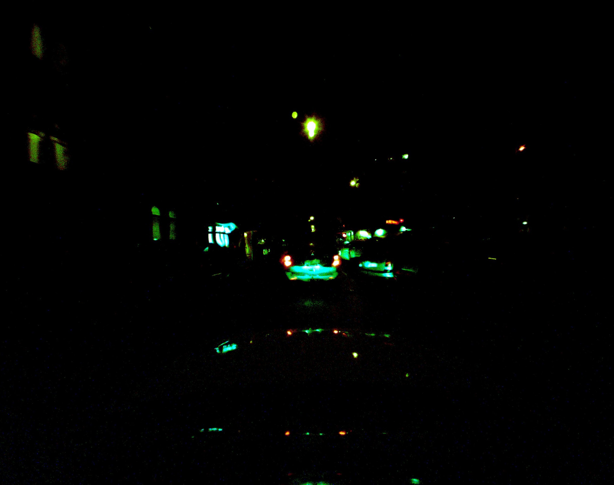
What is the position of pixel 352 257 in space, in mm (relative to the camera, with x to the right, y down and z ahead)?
(2498, 988, 13888)

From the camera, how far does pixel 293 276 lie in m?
7.51

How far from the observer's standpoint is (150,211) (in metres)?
11.5

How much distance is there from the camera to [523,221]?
13.6 metres

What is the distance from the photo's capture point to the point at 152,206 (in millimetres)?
11557

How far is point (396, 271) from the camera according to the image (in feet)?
19.5

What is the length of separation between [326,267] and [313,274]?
1.64ft

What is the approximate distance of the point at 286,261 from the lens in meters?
7.69

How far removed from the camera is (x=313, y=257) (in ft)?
24.9

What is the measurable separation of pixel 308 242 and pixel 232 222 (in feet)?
57.2

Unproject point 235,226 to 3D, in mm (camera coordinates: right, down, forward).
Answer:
(-7004, -1276, 21125)

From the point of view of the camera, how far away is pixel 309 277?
749cm

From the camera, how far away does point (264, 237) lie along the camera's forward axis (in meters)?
52.5

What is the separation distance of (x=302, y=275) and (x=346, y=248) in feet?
31.3

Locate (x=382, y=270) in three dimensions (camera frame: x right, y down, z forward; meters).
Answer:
(2.38, 0.97, 7.67)
